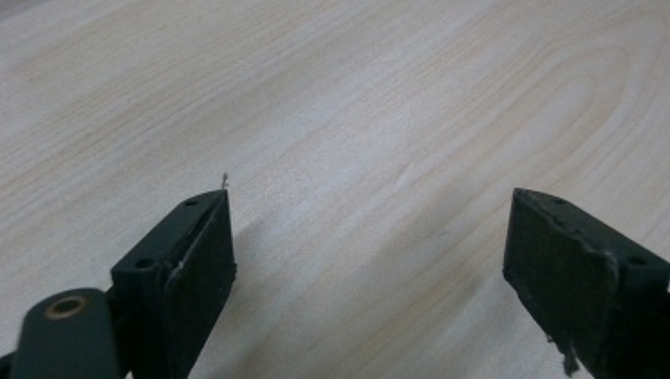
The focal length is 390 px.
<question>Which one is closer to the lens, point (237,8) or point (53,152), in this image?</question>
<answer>Point (53,152).</answer>
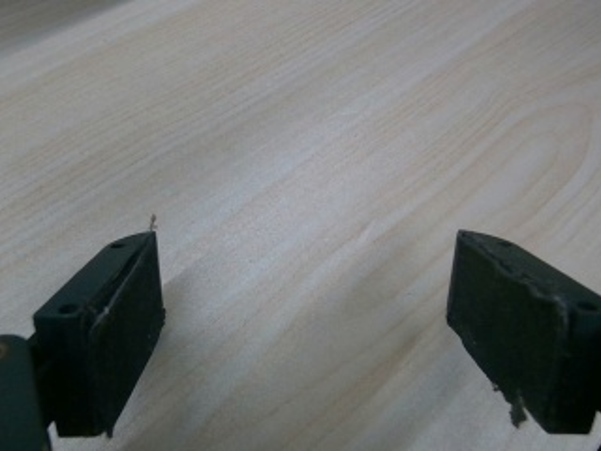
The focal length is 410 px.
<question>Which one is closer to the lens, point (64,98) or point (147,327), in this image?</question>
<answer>Point (147,327).</answer>
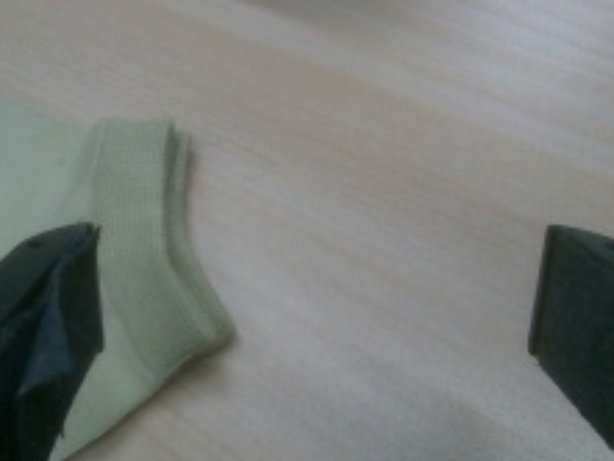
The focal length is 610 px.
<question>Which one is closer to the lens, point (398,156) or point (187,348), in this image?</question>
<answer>Point (187,348).</answer>
